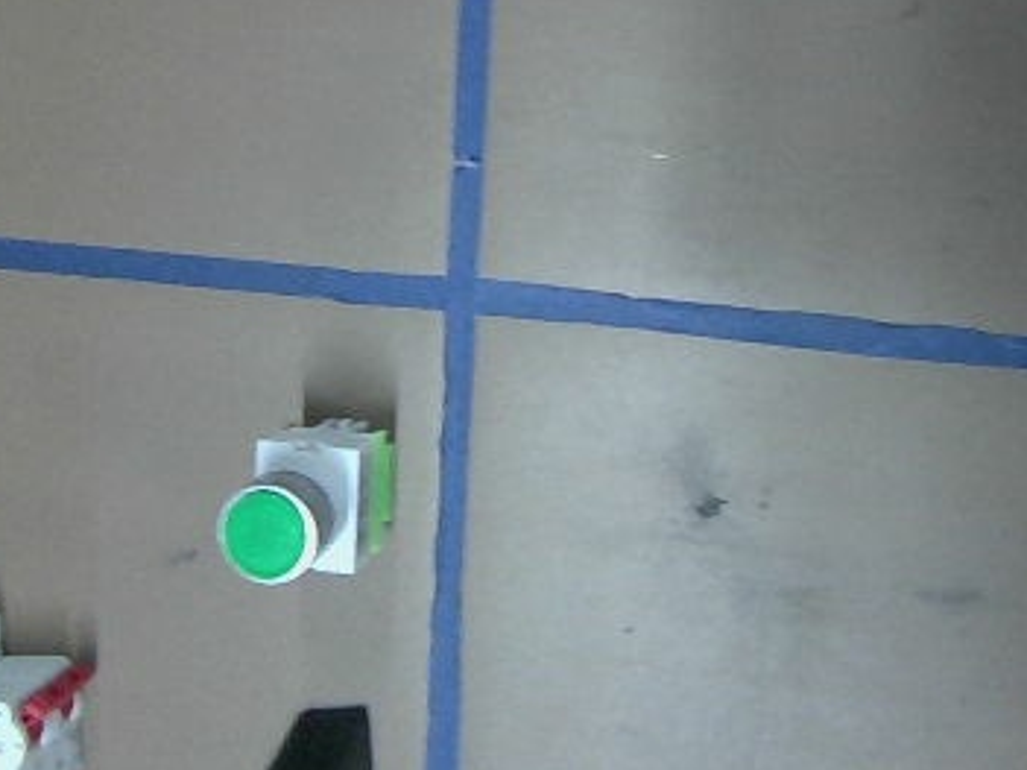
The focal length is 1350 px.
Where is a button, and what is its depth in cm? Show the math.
Position in the image: (302, 513)
Edge pixels: (232, 499), (302, 569)
Span in the image = sqrt((302 - 232)^2 + (569 - 499)^2) = 99 px
Actual span: about 2.7 cm
Depth = focal length * actual span / span in the image = 1350 * 2.7 / 99 = 36.8 cm
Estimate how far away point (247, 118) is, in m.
0.41
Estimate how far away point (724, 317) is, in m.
0.40
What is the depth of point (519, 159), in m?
0.40
